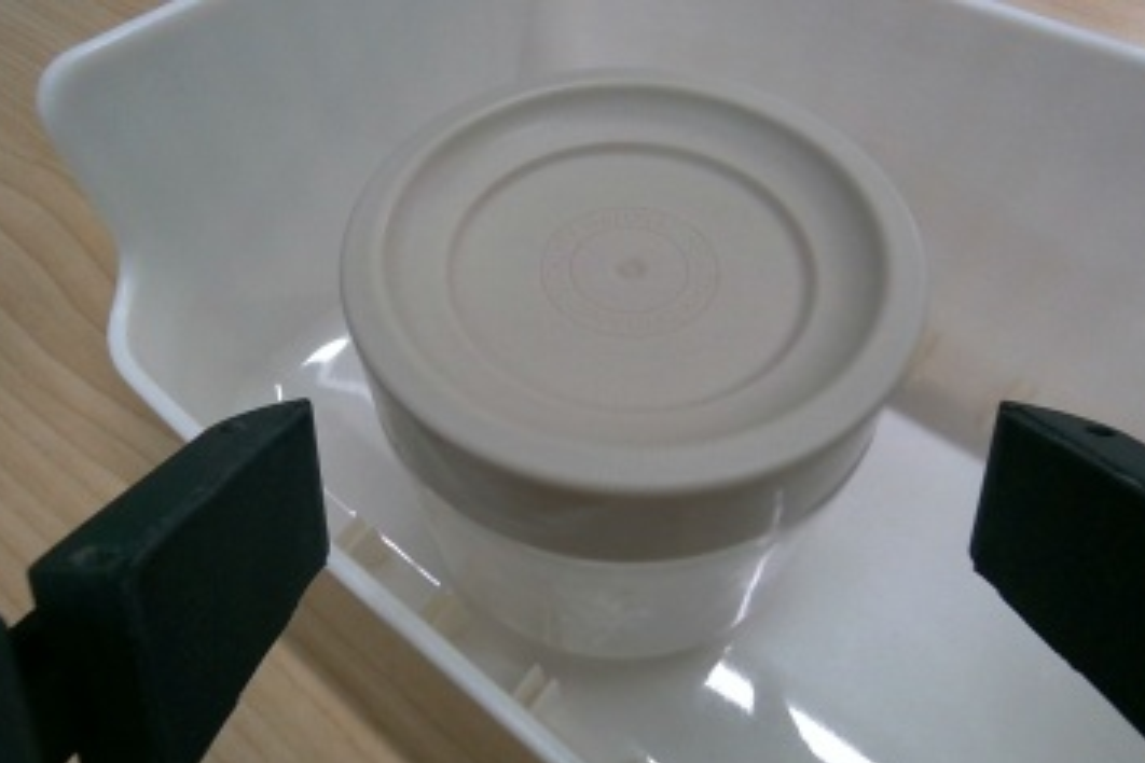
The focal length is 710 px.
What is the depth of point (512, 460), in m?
0.077
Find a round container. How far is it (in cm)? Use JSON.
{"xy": [635, 260], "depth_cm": 10.1}
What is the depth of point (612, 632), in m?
0.137
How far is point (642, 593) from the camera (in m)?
0.119
